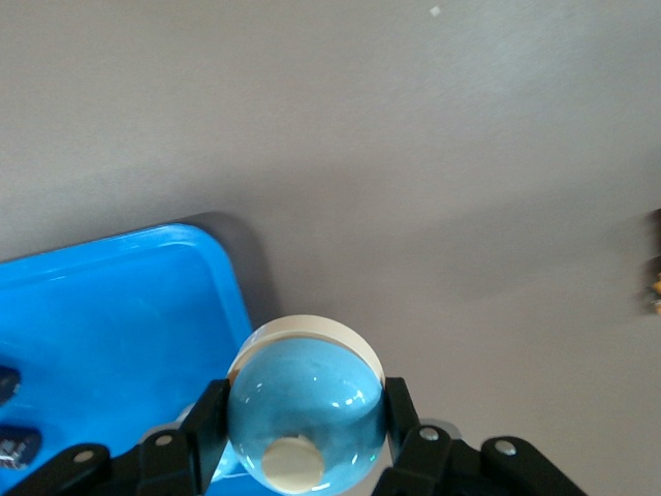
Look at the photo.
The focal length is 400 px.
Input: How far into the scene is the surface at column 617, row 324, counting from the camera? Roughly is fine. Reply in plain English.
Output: Close to 0.30m.
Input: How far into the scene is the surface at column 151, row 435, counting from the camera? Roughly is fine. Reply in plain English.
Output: Close to 0.11m.
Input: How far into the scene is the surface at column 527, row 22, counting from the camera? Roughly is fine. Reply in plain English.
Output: Close to 0.25m.
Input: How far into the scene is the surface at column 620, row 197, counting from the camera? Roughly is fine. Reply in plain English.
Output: Close to 0.27m.
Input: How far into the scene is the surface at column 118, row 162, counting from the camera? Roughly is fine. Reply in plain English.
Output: Close to 0.29m.
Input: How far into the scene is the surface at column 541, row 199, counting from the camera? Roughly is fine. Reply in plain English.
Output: Close to 0.28m.
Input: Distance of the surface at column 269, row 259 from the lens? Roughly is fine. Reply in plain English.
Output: About 0.30m.
